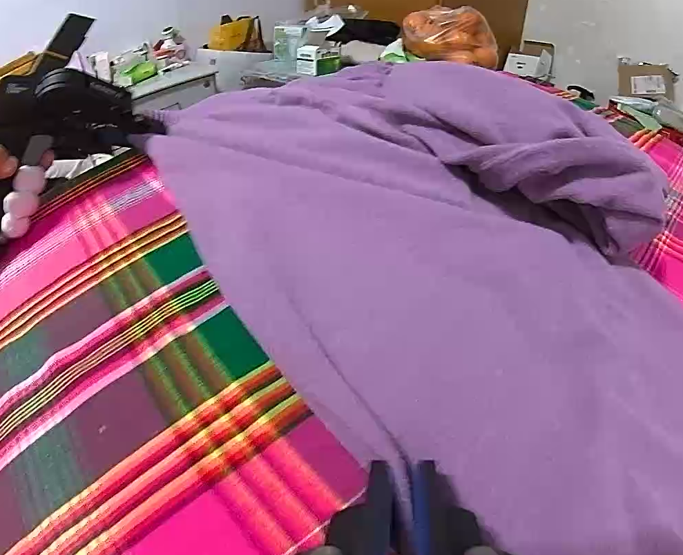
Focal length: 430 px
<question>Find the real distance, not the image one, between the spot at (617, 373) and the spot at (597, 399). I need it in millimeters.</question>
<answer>roughly 19 millimeters</answer>
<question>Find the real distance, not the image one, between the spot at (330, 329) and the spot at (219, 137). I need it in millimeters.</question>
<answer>roughly 221 millimeters</answer>
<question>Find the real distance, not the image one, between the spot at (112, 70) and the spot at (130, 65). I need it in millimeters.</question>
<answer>roughly 71 millimeters</answer>
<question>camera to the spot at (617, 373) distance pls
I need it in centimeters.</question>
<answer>roughly 13.9 centimeters</answer>
